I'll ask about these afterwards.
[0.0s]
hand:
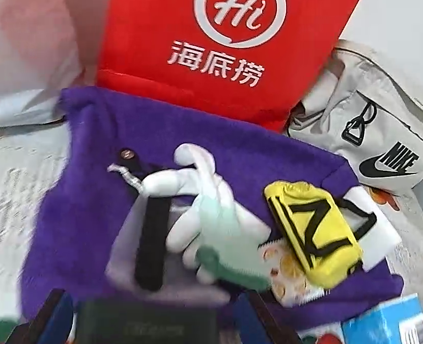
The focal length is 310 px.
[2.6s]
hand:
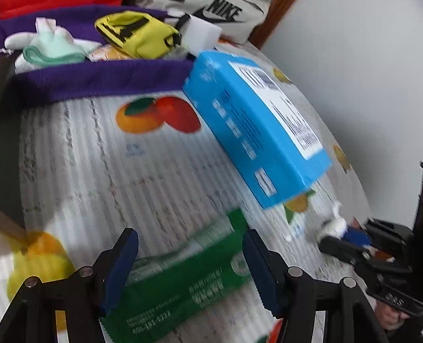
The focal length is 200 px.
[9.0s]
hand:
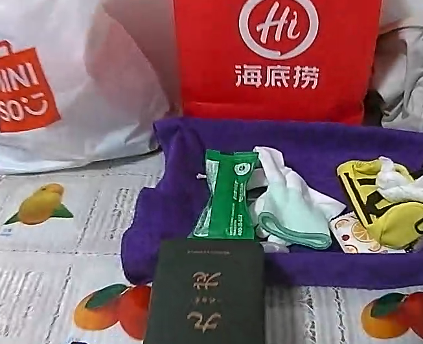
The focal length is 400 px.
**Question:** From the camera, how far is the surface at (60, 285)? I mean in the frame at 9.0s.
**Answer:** 338 mm

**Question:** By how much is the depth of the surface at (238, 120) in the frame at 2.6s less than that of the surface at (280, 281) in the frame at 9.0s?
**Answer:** 155 mm

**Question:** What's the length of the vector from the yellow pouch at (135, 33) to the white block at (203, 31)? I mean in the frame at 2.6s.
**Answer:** 95 mm

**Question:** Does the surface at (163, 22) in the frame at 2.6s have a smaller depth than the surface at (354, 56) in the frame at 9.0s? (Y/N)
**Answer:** Y

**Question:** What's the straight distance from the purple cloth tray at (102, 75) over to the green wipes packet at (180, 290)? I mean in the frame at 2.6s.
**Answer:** 175 mm

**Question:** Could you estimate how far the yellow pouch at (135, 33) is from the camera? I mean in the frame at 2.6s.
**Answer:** 154 mm

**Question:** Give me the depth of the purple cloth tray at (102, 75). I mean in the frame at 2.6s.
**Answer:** 138 mm

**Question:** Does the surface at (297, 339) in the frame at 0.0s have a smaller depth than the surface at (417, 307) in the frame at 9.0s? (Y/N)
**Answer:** Y

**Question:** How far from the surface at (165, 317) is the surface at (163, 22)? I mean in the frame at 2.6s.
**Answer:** 308 mm

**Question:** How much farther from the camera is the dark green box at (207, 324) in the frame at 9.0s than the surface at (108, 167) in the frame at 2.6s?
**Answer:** 106 mm

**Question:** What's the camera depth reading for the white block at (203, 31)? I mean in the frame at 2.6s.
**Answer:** 210 mm

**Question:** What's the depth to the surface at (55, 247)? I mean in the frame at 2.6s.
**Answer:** 86 mm

